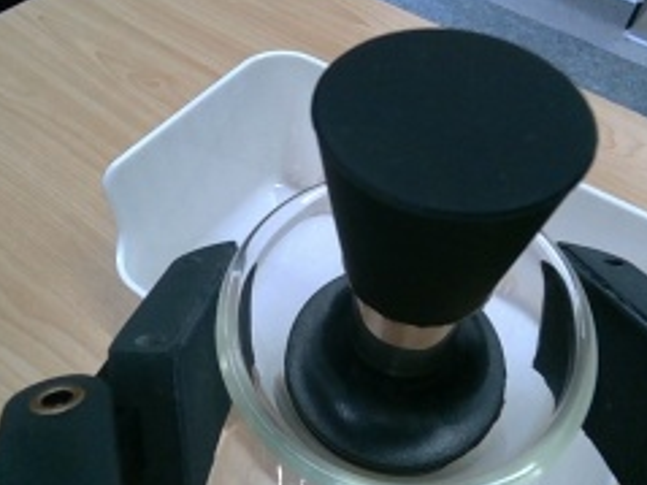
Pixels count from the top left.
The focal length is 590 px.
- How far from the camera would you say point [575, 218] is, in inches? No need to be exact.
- 11 in
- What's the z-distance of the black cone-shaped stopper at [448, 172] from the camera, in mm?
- 50 mm
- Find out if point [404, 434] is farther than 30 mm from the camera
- yes
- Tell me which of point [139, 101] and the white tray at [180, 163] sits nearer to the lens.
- the white tray at [180, 163]
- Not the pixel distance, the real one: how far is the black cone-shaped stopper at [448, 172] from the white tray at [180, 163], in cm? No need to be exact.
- 26 cm
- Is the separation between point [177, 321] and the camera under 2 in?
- no
